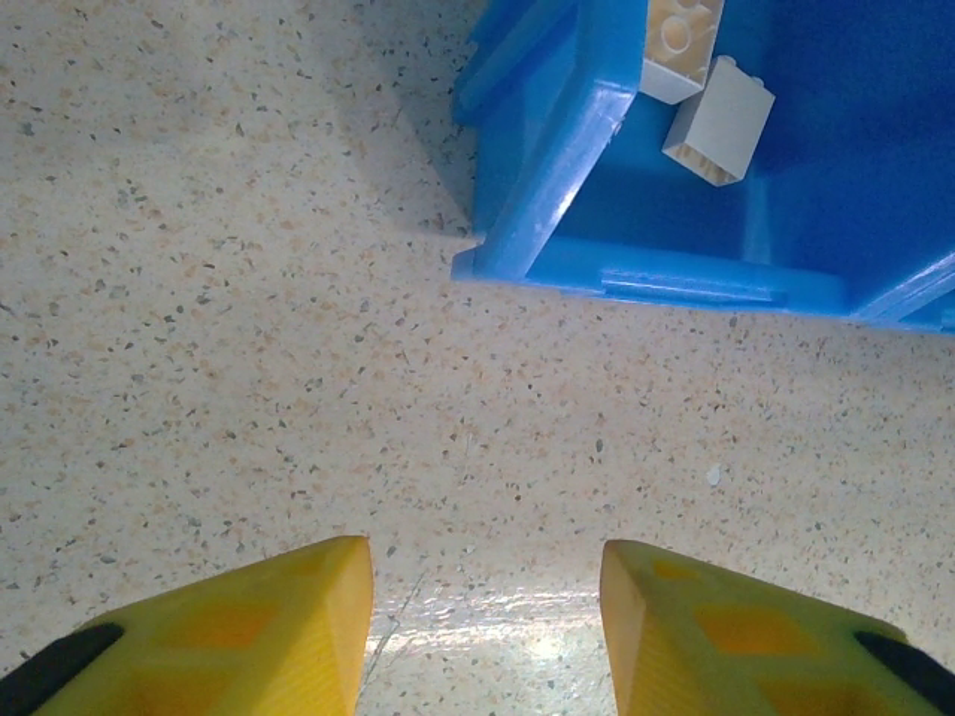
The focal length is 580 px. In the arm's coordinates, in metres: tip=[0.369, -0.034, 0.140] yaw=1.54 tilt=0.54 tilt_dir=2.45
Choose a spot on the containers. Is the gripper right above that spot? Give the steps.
Containers: pixel (554, 181)
Going straight down, the gripper lands at: (366, 432)
Offset right in the picture ≈ 0.029 m
Offset up in the picture ≈ 0.072 m
Picture right, in the arm's axes = (cos(yaw), sin(yaw)) = (cos(1.54), sin(1.54)) = (0.031, 1.000)
Picture up, in the arm's axes = (-sin(yaw), cos(yaw)) = (-1.000, 0.031)
Move = offset right · picture right + offset up · picture up = 0.029 · (0.031, 1.000) + 0.072 · (-1.000, 0.031) = (-0.071, 0.031) m
New position = tip + move = (0.369, -0.034) + (-0.071, 0.031) = (0.298, -0.003) m
Length of the move = √((-0.071)² + 0.031²) = 0.077 m
Lined up (within 0.02 m)? 0.077 ≥ 0.02, so no
